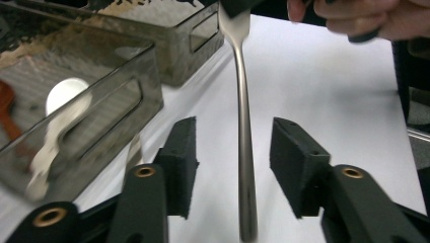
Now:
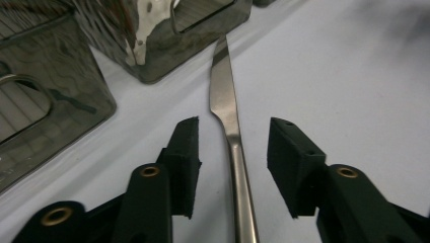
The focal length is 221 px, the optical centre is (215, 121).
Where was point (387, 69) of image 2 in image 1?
hidden
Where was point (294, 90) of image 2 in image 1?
[212, 184]
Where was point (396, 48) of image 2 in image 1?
[299, 111]
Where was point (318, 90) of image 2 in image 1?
[235, 177]
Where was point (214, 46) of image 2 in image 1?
[129, 147]
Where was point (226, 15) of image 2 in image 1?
[135, 117]
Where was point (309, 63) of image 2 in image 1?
[225, 146]
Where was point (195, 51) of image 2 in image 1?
[106, 161]
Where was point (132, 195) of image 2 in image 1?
on the gripper
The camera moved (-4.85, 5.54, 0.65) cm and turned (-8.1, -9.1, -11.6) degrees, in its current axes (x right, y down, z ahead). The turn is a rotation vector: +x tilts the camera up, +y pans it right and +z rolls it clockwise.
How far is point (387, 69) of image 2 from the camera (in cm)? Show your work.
Same point in image 1: hidden, so can't triangulate
Depth by eye ~ 21.1 cm
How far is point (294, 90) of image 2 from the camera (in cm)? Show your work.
Same point in image 1: (212, 184)
Lens distortion: small
With the camera's turn undone = (212, 184) rotated by (8.1, 9.1, 11.6) degrees = (237, 153)
Shift in y = 153 - 90 = 63 px
Pixels from centre = 153 - 121 = 32 px
Depth = (focal length * move down - pixels from centre * move ahead) / shift = (221 * 5.54 - 32 * 0.65) / 63 = (1224.34 - 20.8) / 63 = 1203.54 / 63 = 19.1 cm
